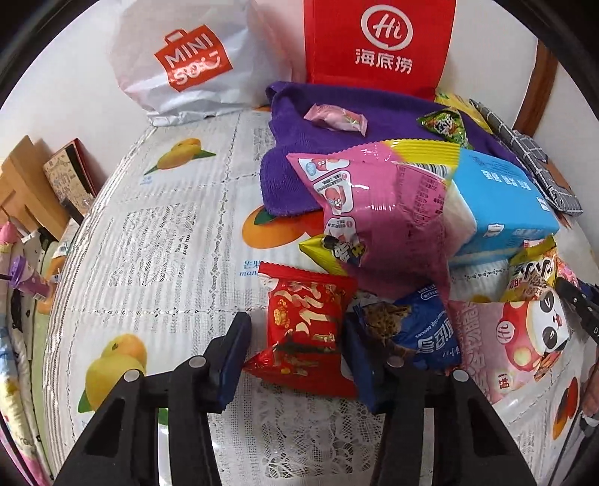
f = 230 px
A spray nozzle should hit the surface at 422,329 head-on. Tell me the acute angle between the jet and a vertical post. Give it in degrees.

approx. 8 deg

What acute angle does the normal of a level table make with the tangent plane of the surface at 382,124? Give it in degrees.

approx. 89 deg

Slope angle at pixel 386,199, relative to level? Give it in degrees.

approx. 29 deg

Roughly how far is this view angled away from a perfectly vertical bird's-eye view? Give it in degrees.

approx. 36 deg

